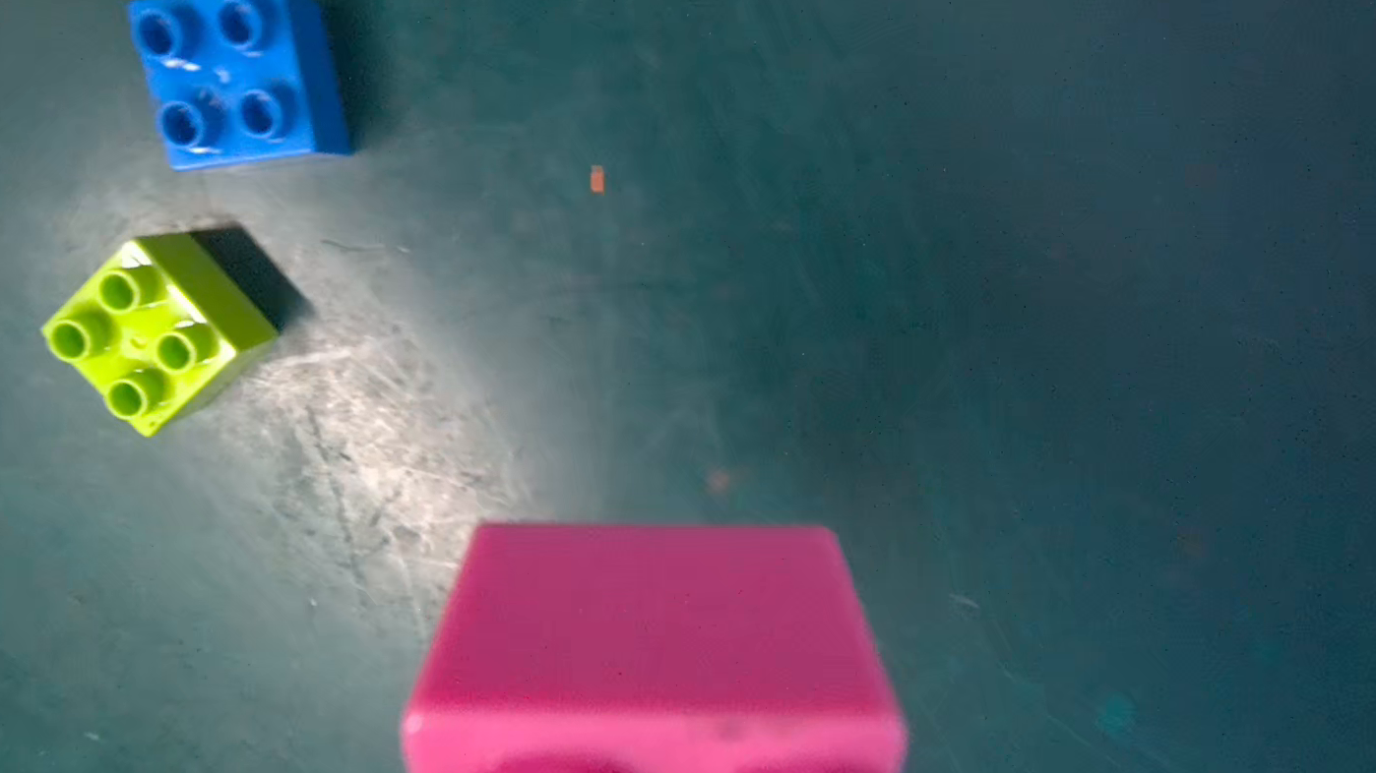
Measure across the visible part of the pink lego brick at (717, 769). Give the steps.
Physical size ≈ 4.3 cm
Edge pixels: (407, 769), (900, 769)
Apparent size = 900 - 407 = 493 px
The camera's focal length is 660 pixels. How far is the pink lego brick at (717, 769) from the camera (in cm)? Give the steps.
Distance from the camera = focal length · physical size / apparent size = 660 · 4.3 / 493 = 5.8 cm
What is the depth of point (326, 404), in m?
0.171
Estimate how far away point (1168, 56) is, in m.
0.155
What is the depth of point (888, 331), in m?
0.170
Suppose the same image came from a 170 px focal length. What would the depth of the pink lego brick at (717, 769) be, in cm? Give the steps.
Distance from the camera = focal length · physical size / apparent size = 170 · 4.3 / 493 = 1.5 cm
